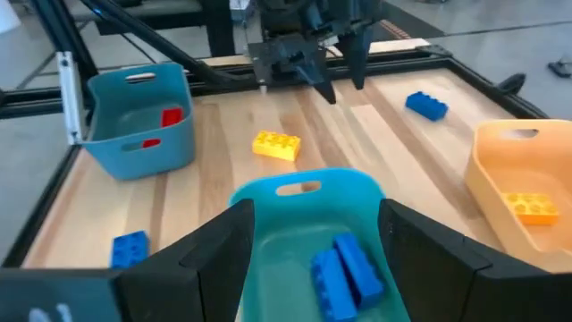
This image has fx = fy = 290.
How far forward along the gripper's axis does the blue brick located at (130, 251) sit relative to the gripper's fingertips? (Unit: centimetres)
15 centimetres
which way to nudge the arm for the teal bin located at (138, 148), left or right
Left
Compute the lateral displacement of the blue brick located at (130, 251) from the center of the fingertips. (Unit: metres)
Left by 0.18 metres
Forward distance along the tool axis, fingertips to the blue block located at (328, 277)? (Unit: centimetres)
11 centimetres
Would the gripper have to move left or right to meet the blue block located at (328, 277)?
Right
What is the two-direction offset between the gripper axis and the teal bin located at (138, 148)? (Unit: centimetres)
Left by 20 centimetres / down by 5 centimetres
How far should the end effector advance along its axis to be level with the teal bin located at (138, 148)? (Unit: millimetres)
248 millimetres
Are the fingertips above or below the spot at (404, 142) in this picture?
Below
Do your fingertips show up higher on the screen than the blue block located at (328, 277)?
Yes
